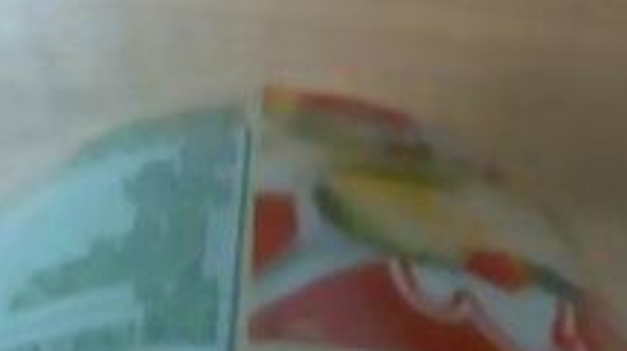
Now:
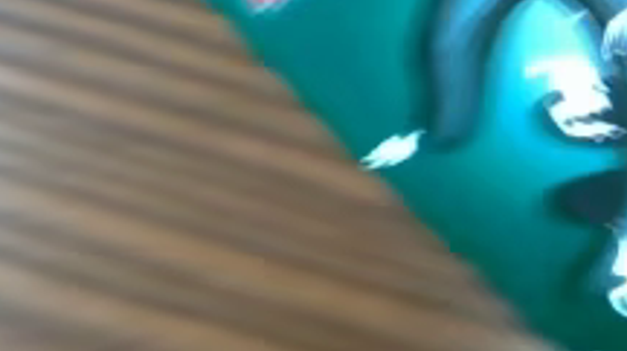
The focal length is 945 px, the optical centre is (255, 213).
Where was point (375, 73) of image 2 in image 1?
out of view
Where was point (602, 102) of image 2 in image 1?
out of view
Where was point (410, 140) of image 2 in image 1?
out of view
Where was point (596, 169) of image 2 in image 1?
out of view
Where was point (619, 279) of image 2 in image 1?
out of view
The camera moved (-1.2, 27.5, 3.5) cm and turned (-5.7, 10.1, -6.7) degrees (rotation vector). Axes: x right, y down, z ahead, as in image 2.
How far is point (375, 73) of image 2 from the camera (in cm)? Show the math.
Same point in image 1: out of view, so can't triangulate
Depth by eye ≈ 20.0 cm
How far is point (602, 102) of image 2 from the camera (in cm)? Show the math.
Same point in image 1: out of view, so can't triangulate
Depth by eye ≈ 19.8 cm
